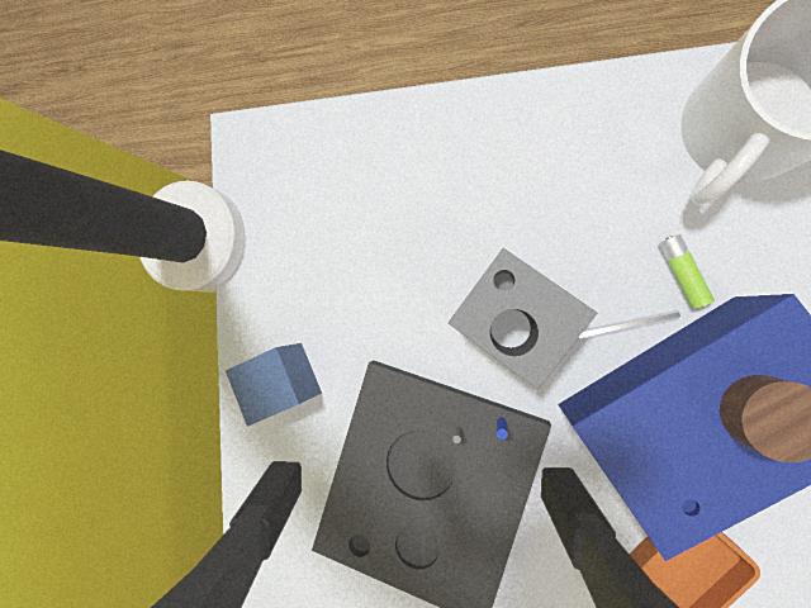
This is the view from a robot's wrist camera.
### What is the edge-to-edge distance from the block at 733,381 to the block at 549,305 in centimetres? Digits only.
3

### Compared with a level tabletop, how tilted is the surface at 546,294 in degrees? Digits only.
0

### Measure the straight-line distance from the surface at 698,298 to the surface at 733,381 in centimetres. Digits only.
7

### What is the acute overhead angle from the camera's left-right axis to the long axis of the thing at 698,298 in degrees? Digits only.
65

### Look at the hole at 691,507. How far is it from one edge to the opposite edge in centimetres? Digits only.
1

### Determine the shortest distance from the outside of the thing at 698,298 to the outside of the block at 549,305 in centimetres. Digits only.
7

